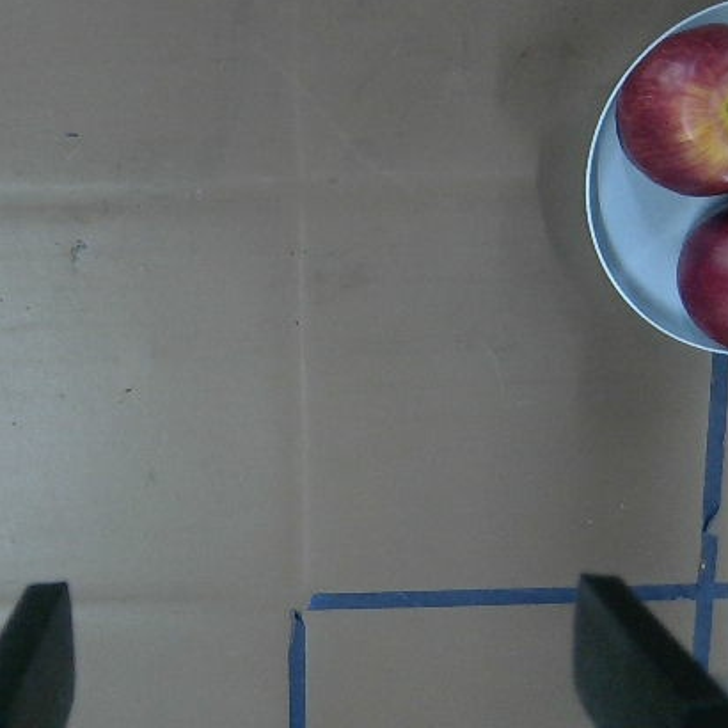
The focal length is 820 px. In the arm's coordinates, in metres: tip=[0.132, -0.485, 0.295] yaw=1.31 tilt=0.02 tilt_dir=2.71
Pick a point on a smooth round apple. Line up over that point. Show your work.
Smooth round apple: at (712, 105)
Spot straight below the gripper: (282, 364)
Gap right in the picture: about 0.192 m
Gap up in the picture: about 0.123 m
Picture right, in the arm's axes = (cos(yaw), sin(yaw)) = (cos(1.31), sin(1.31)) = (0.258, 0.966)
Picture up, in the arm's axes = (-sin(yaw), cos(yaw)) = (-0.966, 0.258)
Move = gap right * picture right + gap up * picture up = 0.192 * (0.258, 0.966) + 0.123 * (-0.966, 0.258) = (-0.069, 0.217) m
Target = tip + move = (0.132, -0.485) + (-0.069, 0.217) = (0.063, -0.268) m
Length of the move = sqrt((-0.069)^2 + 0.217^2) = 0.228 m
Lined up before moving (within 0.02 m)? 0.228 >= 0.02, so no
